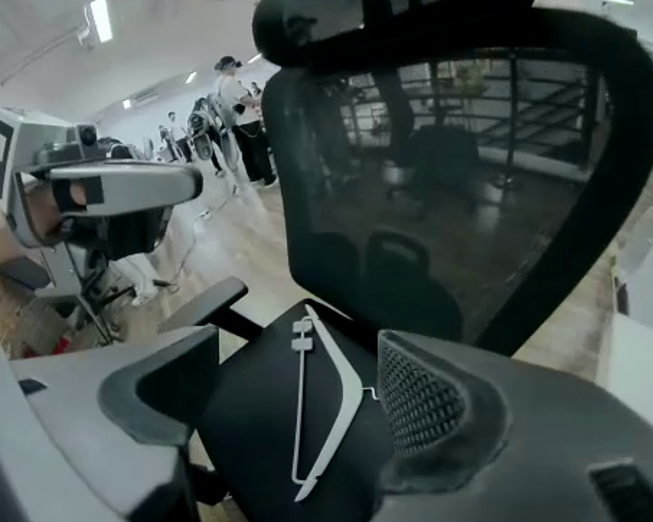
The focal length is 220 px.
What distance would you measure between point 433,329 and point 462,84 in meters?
0.320

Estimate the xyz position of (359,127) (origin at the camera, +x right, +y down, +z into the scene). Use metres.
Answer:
(0.052, -0.188, 0.277)

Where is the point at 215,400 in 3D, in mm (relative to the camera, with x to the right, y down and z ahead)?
(-263, 361, 474)

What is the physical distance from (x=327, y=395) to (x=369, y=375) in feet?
0.329

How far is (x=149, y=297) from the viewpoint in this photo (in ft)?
4.878

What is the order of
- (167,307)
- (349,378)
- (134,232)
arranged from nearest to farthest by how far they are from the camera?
(134,232) → (349,378) → (167,307)

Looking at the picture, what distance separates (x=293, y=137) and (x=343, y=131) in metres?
0.118

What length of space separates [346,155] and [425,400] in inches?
12.75

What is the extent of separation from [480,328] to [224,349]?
1169 millimetres

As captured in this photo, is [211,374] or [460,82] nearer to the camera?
[211,374]

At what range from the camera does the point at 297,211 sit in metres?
0.446

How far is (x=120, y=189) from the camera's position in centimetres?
9.3

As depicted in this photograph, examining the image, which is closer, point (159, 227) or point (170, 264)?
point (159, 227)

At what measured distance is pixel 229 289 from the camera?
19.49 inches

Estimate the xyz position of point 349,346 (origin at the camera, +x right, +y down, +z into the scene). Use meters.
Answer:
(0.058, 0.208, 0.528)

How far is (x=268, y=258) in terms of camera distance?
157.8 centimetres

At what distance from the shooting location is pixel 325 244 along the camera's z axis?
16.97 inches

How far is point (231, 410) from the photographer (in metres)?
0.453

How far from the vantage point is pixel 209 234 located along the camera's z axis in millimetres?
2009

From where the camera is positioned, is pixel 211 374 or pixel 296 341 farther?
pixel 296 341

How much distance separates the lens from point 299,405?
44.6cm

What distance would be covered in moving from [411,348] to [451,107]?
24.7 cm

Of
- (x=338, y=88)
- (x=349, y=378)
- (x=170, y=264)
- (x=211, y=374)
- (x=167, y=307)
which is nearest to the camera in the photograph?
(x=211, y=374)
